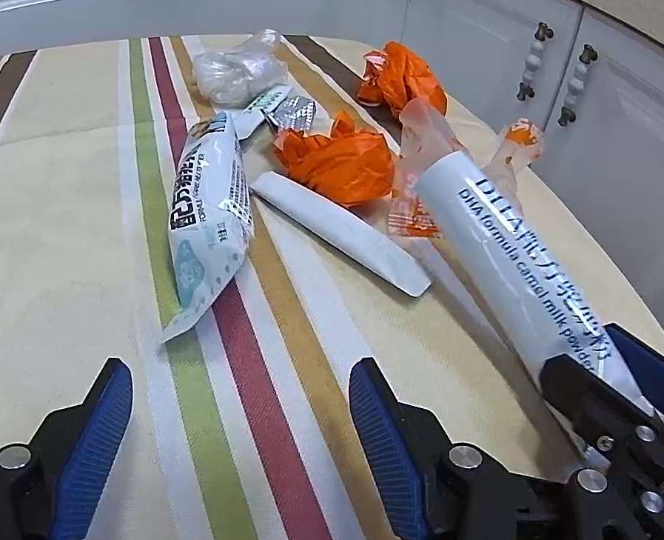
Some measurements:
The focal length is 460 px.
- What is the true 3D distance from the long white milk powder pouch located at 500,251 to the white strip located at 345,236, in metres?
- 0.067 m
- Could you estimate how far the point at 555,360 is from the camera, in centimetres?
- 14.6 cm
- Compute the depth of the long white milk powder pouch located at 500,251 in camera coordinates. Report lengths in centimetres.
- 16.7 cm
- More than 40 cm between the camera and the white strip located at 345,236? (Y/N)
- N
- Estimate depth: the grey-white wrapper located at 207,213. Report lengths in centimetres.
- 16.8 cm
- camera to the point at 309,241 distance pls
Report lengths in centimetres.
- 20.3 cm
